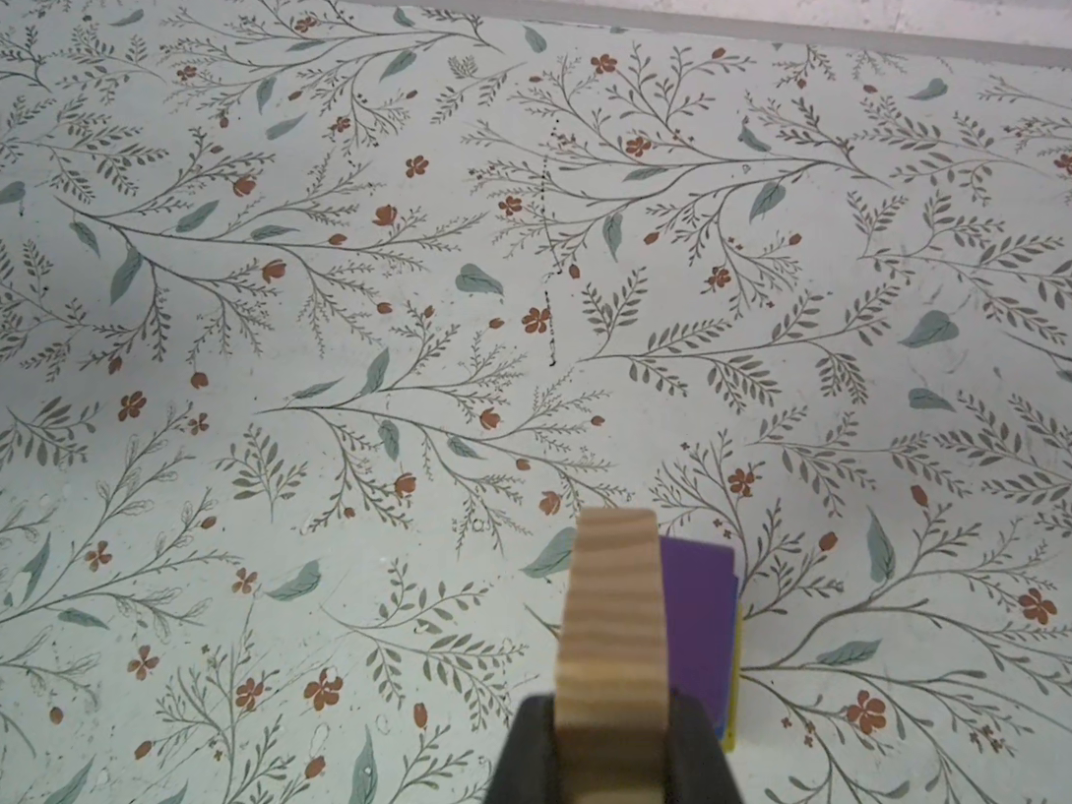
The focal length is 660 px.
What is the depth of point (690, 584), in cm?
12.7
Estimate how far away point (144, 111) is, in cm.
48.1
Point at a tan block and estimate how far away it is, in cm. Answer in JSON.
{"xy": [612, 603], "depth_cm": 9.3}
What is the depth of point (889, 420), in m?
0.339
